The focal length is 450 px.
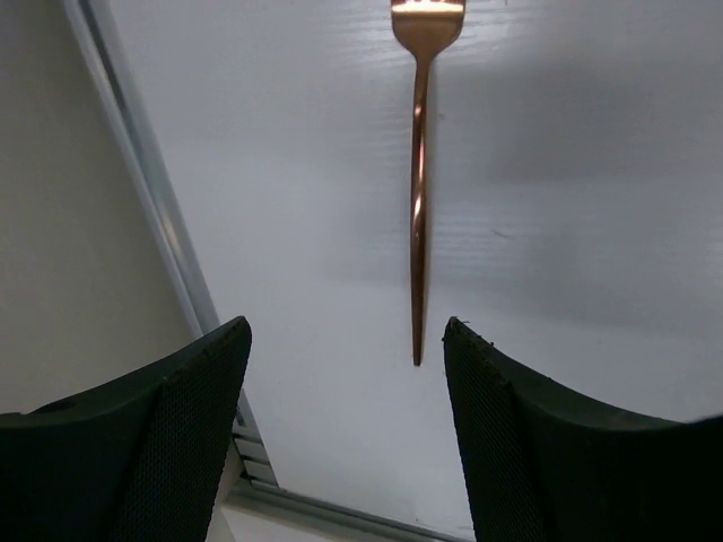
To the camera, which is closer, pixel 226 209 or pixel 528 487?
pixel 528 487

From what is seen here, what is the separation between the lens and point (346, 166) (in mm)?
201

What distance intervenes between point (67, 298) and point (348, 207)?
0.18 meters

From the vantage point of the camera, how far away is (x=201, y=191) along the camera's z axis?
23.7 centimetres

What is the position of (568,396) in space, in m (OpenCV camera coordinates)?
(0.039, 0.023, 0.084)

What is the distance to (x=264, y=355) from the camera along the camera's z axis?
291 mm

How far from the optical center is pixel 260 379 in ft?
1.00

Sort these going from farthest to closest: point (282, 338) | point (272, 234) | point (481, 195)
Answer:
point (282, 338)
point (272, 234)
point (481, 195)

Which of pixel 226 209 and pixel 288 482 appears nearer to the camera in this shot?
pixel 226 209

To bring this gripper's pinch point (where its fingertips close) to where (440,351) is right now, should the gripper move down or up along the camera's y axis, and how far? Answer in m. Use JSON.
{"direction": "down", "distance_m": 0.025}

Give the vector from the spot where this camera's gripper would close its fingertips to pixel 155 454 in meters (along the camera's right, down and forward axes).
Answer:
(-0.032, 0.017, -0.067)

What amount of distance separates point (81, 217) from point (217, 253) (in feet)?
0.28

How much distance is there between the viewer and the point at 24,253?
0.761 feet

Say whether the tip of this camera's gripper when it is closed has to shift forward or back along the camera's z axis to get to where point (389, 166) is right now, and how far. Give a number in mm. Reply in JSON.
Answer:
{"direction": "forward", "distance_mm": 45}

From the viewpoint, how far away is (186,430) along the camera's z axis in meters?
0.10

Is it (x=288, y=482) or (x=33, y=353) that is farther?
(x=288, y=482)

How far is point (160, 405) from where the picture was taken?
84 mm

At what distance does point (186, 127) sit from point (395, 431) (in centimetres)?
21.7

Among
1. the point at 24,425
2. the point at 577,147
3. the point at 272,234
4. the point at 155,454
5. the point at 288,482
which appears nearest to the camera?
the point at 24,425

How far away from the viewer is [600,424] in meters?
0.06

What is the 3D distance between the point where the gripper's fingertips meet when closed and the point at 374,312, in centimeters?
9.2

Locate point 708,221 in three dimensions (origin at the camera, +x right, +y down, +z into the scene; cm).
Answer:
(12.9, -2.0, 16.3)

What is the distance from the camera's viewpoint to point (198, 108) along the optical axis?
212 mm

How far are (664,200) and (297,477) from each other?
0.32 m

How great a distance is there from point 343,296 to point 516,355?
0.310ft

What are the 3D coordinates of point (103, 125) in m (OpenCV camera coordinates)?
(-0.151, -0.088, 0.258)

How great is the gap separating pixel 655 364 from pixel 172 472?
205mm
